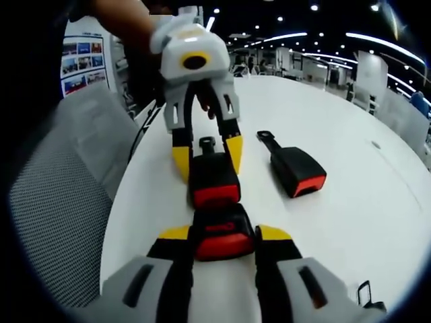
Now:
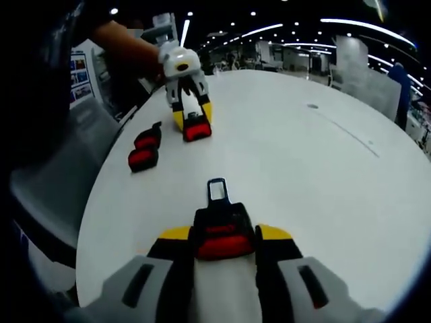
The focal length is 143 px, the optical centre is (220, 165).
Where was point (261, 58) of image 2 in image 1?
[282, 66]
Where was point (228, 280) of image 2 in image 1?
moved
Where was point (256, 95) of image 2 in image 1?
[317, 116]
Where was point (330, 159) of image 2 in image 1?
[400, 220]
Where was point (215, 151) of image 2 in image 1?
[331, 220]
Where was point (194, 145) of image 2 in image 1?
[298, 203]
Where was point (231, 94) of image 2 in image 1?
[288, 108]
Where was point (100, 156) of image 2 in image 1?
[107, 179]
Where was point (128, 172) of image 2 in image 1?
hidden
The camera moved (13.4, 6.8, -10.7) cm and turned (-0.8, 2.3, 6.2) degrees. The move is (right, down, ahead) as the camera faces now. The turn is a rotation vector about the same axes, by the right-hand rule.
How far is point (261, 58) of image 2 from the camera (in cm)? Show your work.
In image 1: (282, 66)
Lens distortion: too large to triangulate
Depth by eye: about 430.8 cm
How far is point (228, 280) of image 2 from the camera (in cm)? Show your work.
In image 1: it moved, so can't triangulate
Depth by eye: about 9.1 cm
